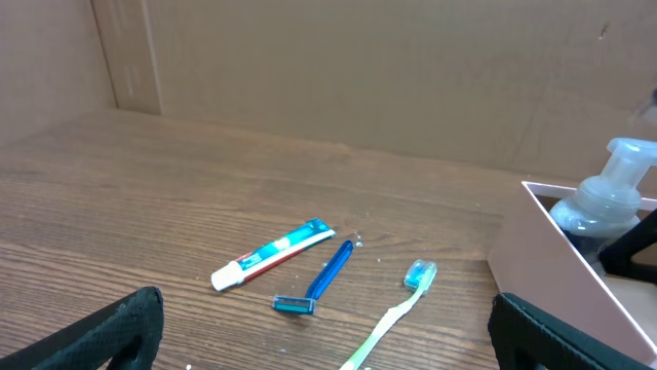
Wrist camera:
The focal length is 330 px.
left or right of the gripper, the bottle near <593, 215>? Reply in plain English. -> The lateral correction needed for the bottle near <593, 215> is to the right.
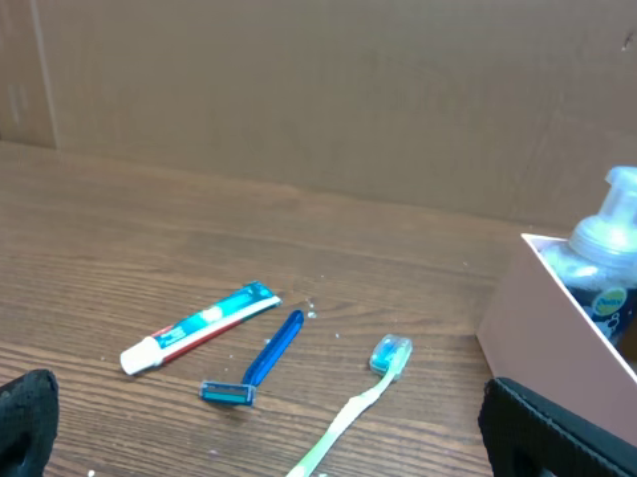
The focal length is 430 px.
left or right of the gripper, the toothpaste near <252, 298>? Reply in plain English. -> The lateral correction needed for the toothpaste near <252, 298> is to the left.
